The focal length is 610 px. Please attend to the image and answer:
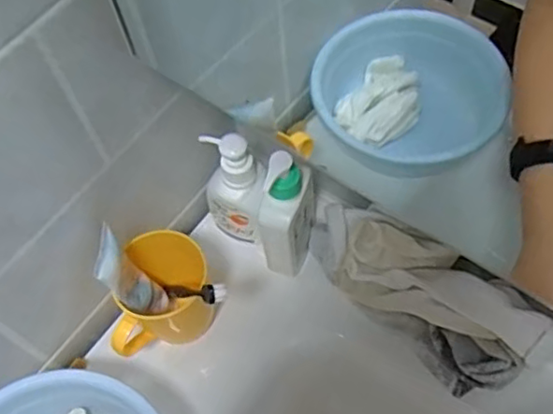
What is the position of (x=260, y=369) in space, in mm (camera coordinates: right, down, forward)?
(-15, 162, 606)

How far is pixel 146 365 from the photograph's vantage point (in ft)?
1.960

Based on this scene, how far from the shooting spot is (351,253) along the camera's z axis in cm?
56.2

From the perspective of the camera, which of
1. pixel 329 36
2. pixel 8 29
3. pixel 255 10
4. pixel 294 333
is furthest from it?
pixel 329 36

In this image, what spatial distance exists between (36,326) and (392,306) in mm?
320

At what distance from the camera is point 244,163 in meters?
0.566

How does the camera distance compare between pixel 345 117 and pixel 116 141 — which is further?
pixel 345 117

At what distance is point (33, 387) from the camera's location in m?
0.505

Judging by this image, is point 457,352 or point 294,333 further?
point 294,333

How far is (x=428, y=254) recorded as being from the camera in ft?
1.792

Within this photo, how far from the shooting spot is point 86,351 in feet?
1.993

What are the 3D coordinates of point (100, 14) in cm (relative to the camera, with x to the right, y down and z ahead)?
(-11.8, -13.0, 41.4)

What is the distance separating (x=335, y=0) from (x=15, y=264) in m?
0.423

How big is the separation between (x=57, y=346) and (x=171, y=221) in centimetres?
16.8

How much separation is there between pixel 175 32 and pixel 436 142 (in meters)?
0.355

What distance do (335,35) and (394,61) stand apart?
82mm

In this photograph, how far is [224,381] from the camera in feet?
1.974

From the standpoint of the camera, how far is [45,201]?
1.533 ft

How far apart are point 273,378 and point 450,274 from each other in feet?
0.666

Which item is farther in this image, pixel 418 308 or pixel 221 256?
pixel 221 256

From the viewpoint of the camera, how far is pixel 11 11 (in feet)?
1.198

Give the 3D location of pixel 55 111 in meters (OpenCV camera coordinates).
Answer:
(-0.155, -0.067, 0.432)

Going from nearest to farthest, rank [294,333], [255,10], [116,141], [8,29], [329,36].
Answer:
[8,29], [116,141], [255,10], [294,333], [329,36]
